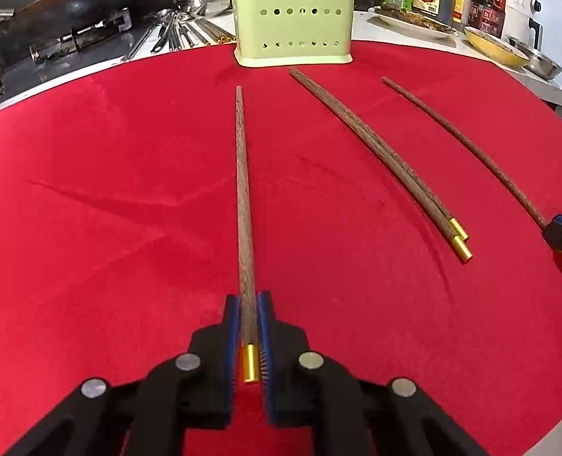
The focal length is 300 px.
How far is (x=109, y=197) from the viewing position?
17.5 centimetres

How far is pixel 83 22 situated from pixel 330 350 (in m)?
0.647

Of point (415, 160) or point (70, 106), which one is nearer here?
point (415, 160)

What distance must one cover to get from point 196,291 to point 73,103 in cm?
30.7

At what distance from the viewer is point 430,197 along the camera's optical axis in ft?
0.569

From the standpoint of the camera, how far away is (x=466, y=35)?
515 millimetres

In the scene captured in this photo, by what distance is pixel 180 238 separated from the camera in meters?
0.156

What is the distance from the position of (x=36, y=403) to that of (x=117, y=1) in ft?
2.111

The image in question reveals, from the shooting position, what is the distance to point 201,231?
159 mm

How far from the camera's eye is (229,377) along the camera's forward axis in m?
0.073

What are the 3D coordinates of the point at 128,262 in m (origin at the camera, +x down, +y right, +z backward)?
(0.018, -0.080, -0.145)

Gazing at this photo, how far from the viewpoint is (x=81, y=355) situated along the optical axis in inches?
4.33

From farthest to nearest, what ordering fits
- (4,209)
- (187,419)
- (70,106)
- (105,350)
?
(70,106) → (4,209) → (105,350) → (187,419)

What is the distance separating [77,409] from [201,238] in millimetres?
113

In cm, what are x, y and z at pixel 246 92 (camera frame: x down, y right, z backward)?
(-12.9, -3.0, -26.3)

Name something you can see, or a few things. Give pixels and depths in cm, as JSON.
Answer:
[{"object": "holder", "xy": [293, 17], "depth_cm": 26.9}, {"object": "red cloth", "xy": [76, 246], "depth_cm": 15.0}]

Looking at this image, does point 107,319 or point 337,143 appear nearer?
point 107,319

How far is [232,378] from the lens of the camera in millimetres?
74
